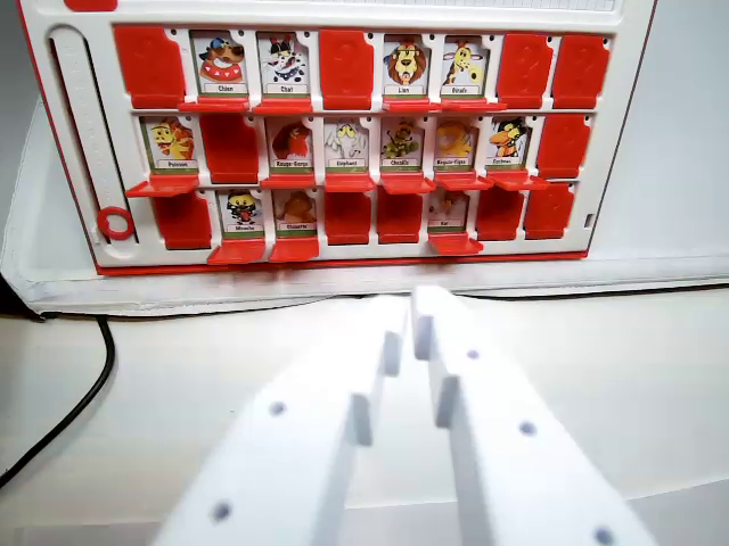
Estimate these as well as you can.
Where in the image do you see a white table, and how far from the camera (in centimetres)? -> (638, 375), 26.5cm
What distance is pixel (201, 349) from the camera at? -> ~24.8cm.
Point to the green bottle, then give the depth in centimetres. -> No green bottle in this image.
